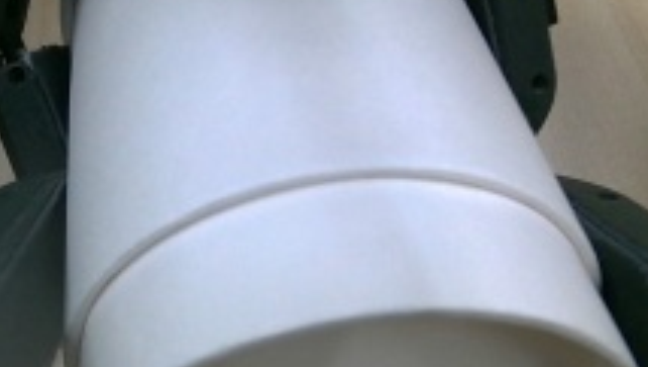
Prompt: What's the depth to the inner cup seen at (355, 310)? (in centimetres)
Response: 5.4 centimeters.

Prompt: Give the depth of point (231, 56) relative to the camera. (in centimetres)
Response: 6.9 centimeters.

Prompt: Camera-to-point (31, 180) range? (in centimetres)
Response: 8.4 centimeters.

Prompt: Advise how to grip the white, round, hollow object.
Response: Gently, without squeezing its sides in

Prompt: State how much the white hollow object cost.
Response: Can't tell from a photo

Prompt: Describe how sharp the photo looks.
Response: Soft and slightly blurry

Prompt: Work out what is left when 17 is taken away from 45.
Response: Taking 17 away from 45 leaves 28.

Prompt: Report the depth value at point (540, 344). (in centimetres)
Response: 6.5 centimeters.

